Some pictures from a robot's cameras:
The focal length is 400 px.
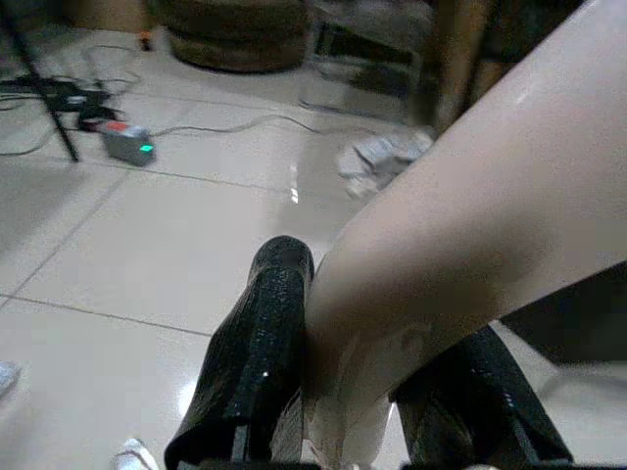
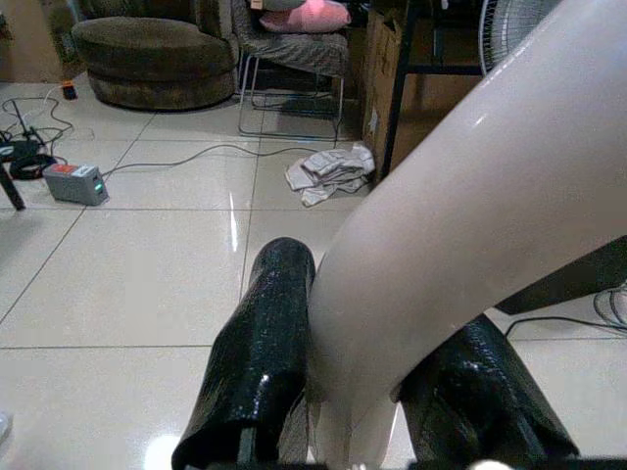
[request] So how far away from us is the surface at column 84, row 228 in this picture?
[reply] 1123 millimetres
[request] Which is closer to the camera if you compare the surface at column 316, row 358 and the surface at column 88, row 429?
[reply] The surface at column 316, row 358
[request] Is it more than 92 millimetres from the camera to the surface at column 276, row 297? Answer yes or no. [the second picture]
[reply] No
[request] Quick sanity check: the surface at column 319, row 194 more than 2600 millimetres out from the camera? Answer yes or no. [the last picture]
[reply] No
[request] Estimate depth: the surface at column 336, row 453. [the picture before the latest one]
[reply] 88 millimetres
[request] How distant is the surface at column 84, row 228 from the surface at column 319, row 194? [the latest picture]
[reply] 702 millimetres
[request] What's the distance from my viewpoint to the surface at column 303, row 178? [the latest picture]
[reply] 1353 millimetres
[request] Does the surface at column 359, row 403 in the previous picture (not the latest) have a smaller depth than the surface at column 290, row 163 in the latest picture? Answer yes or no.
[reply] Yes
